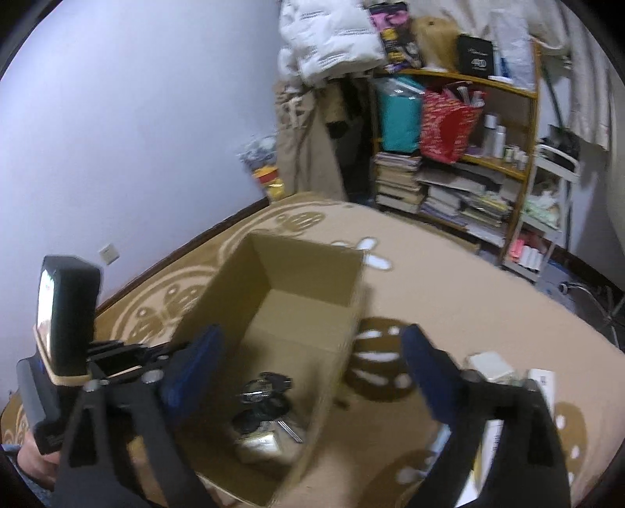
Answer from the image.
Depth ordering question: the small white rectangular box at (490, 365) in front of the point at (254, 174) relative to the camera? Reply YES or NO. YES
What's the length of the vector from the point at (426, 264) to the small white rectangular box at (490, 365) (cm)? 19.7 cm
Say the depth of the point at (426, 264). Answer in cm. 35.8 cm
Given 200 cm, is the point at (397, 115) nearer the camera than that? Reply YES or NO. YES
